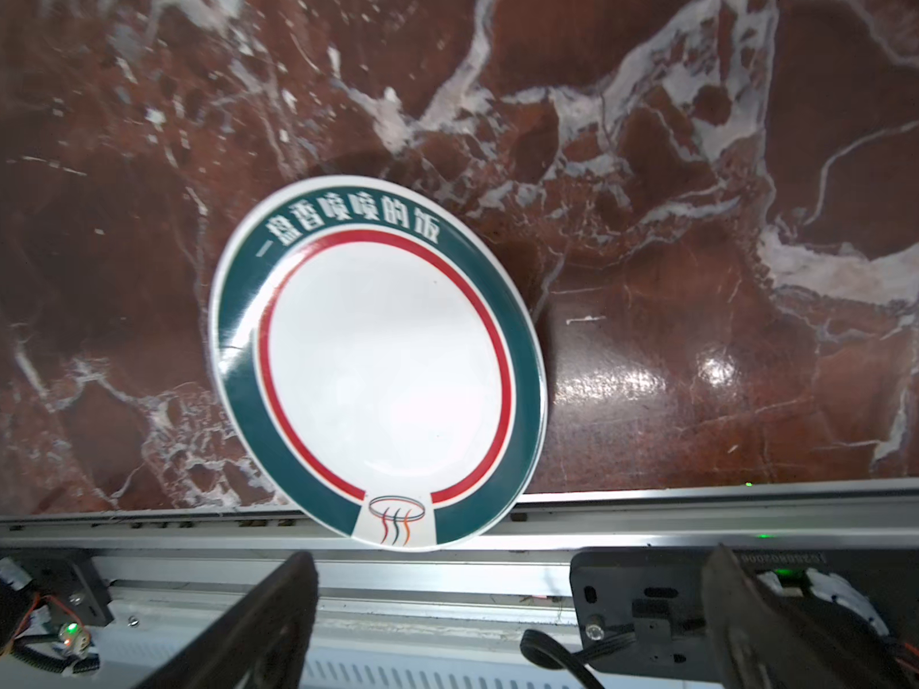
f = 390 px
- the plate @ (377, 360) axial distance ahead of gripper: 12.0cm
- fingertip-to-plate @ (377, 360) lateral offset: Left by 7.2cm
